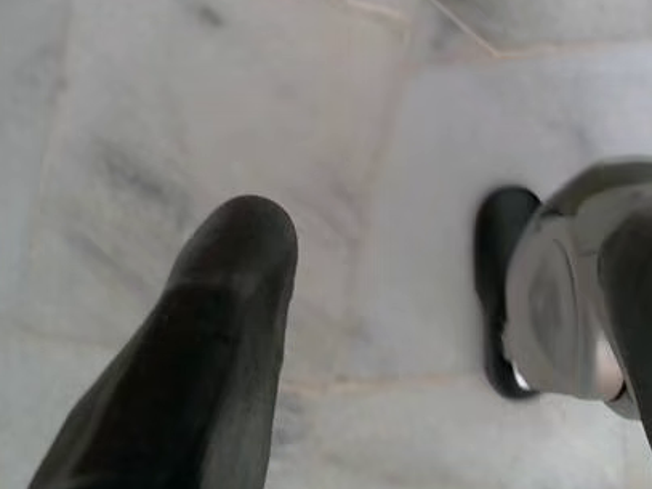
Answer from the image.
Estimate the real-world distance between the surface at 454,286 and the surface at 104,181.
34.8 cm
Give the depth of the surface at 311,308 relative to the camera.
62.3 cm
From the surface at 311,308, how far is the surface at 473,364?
16.1 cm
